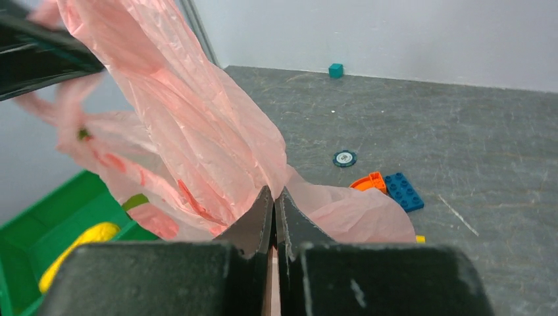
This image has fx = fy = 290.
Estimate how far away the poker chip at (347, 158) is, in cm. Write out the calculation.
Physical span ≈ 3.7 cm
Opposite edges: (333, 158), (356, 158)
Span in pixels = 356 − 333 = 23 px
Depth = focal length × physical span ÷ span in pixels = 290 × 3.7 ÷ 23 = 46.7 cm
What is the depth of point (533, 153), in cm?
39.9
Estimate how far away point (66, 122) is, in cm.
18.7
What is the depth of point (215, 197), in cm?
15.7
